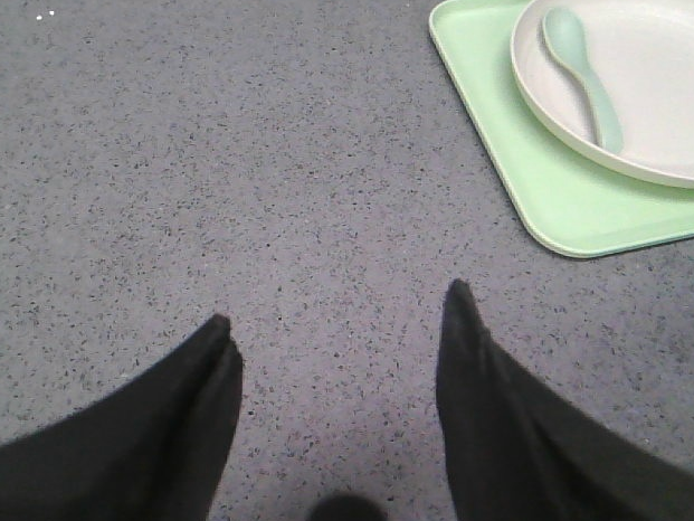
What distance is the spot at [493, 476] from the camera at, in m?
0.089 m
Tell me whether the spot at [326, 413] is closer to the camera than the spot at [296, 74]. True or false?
True
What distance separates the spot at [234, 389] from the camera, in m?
0.109 m
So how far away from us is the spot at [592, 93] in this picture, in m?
0.423 m
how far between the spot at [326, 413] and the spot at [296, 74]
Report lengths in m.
0.272 m
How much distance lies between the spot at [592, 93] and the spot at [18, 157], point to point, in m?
0.428 m
